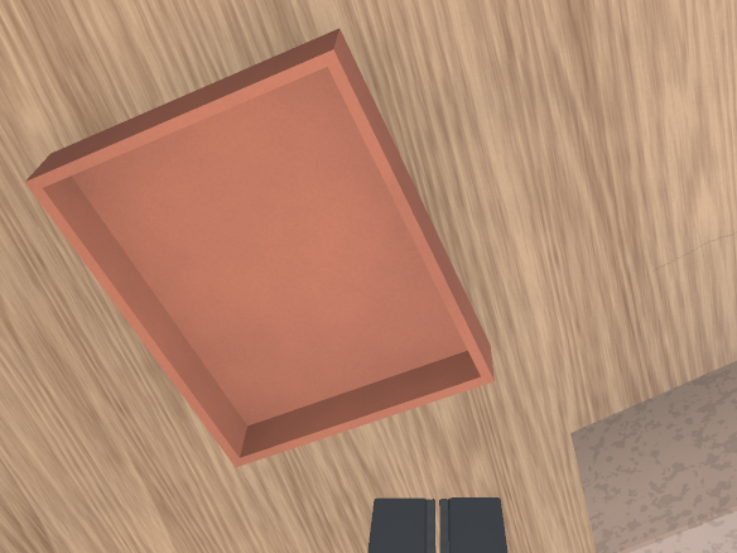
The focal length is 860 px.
Is the spot at pixel (444, 422) or is the spot at pixel (51, 123) the farther one from the camera? Tell me briefly. Probably the spot at pixel (444, 422).
Tell me which of the spot at pixel (714, 518) and the spot at pixel (23, 379) sits nearer to the lens. Tell me briefly. Going with the spot at pixel (714, 518).
Is the spot at pixel (191, 466) further back in the scene than the tray at (271, 253)? yes
Range to the spot at pixel (721, 412)? Tell me briefly. Roughly 23.7 cm from the viewpoint.
Need depth of the spot at pixel (468, 265) from the camera. Tell me briefly. Somewhere near 23.7 cm.
What's the 3D distance the tray at (271, 253) to the spot at pixel (23, 379)? Tell me briefly. 9.1 cm
